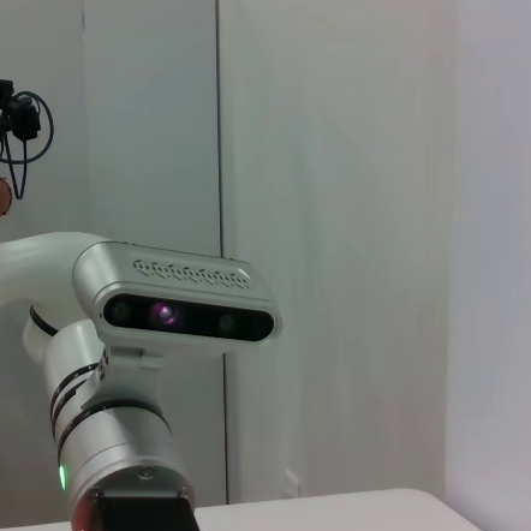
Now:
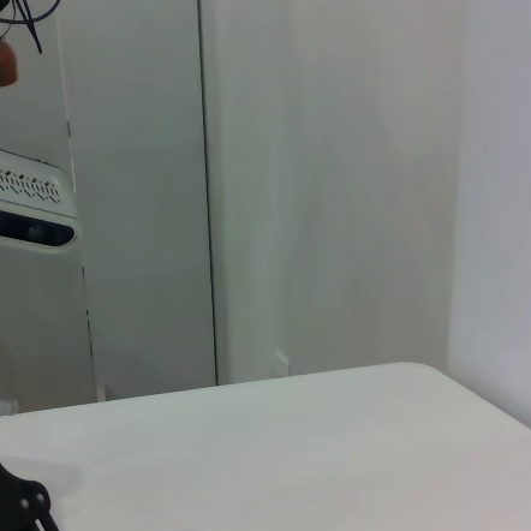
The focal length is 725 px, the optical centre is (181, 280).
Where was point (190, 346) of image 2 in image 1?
[201, 462]
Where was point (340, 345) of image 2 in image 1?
[348, 467]
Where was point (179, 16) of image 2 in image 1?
[199, 152]
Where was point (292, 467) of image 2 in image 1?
out of view
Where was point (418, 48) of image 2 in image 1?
[413, 198]
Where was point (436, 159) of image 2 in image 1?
[432, 297]
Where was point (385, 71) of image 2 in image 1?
[384, 215]
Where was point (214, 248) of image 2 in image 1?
[227, 364]
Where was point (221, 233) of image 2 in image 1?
[234, 351]
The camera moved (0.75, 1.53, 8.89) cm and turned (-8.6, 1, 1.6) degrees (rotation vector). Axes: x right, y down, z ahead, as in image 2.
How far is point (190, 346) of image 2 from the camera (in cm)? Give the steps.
In image 1: (201, 462)
Lens distortion: small
Without the rotation = (201, 462) rotated by (8.6, -1, -1.6) degrees = (191, 349)
Shift in y = 349 - 346 = 3 px, too small to triangulate
Depth by eye ≈ 204.8 cm
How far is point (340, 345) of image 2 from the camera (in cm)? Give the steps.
In image 1: (348, 467)
Lens distortion: small
Without the rotation = (348, 467) rotated by (8.6, -1, -1.6) degrees = (334, 350)
Shift in x = 334 - 340 = -6 px, too small to triangulate
Depth by eye ≈ 124.8 cm
